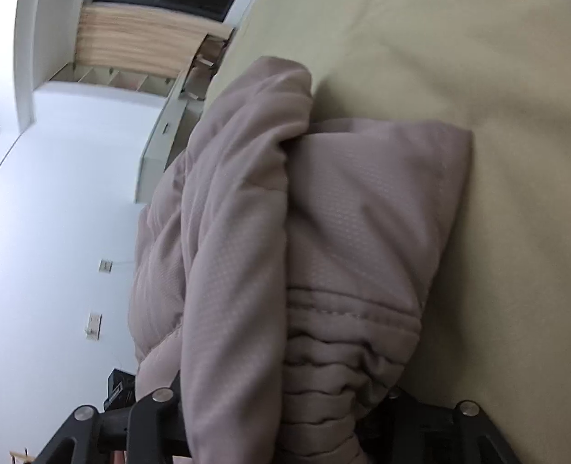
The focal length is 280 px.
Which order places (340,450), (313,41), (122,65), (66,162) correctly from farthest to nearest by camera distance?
1. (122,65)
2. (66,162)
3. (313,41)
4. (340,450)

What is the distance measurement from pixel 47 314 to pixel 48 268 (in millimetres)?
307

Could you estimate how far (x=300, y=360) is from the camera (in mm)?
65

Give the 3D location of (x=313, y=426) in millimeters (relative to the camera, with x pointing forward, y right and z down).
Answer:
(57, 8, 48)

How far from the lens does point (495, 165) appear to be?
0.068 meters

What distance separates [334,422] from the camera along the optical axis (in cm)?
5.9

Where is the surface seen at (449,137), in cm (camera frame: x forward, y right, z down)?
(8.2, 5.6, -3.4)

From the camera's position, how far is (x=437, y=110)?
93 mm

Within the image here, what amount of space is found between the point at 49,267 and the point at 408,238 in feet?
6.559

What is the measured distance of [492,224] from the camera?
6.7 cm

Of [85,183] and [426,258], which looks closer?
[426,258]

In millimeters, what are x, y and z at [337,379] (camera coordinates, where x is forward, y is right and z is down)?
(62, 14, 36)

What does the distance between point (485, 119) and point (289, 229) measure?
0.076 m

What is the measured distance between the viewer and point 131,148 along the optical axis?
209.1 cm

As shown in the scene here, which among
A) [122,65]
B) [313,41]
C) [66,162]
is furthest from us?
[122,65]

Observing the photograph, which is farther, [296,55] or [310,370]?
[296,55]

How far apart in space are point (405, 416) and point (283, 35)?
0.469 m

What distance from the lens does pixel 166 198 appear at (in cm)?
18.7

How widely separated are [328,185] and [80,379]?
1.791 metres

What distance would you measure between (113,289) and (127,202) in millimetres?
680

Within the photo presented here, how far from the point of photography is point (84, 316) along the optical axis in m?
1.321

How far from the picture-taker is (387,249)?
0.072m

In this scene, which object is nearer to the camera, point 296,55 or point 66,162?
point 296,55
